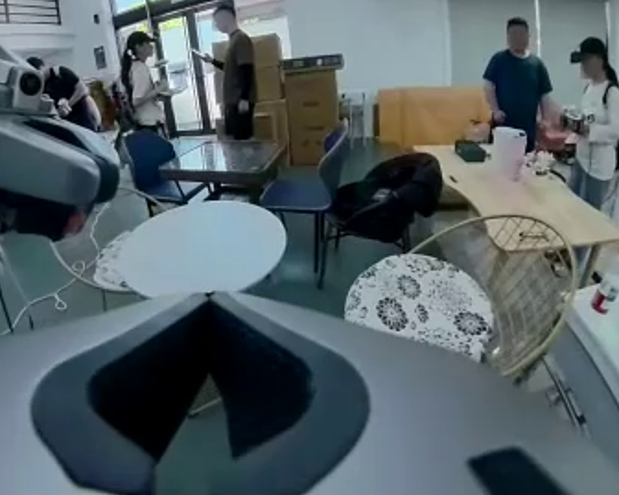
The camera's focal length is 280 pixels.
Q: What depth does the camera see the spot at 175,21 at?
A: approximately 3.2 m
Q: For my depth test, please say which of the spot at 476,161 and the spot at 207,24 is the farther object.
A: the spot at 207,24
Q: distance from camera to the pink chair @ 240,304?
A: This image doesn't seem to have a pink chair in it.
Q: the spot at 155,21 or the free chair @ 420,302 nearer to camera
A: the free chair @ 420,302
